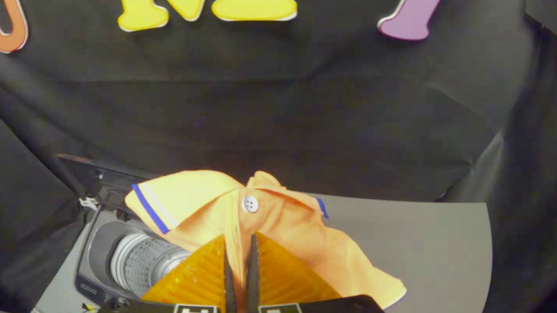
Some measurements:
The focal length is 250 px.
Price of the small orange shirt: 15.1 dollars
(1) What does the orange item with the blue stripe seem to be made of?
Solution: Fabric
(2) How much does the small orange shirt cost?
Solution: 15.1 dollars
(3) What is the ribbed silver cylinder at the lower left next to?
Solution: It is next to an orange piece of clothing with a white button.
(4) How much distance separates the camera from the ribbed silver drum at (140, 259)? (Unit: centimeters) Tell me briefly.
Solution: About 53.2 centimeters.
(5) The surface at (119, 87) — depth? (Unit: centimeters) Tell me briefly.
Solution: Close to 54.0 centimeters.
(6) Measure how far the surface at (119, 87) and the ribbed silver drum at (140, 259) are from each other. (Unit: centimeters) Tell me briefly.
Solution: Roughly 53.6 centimeters.
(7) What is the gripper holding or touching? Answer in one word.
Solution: Clothing
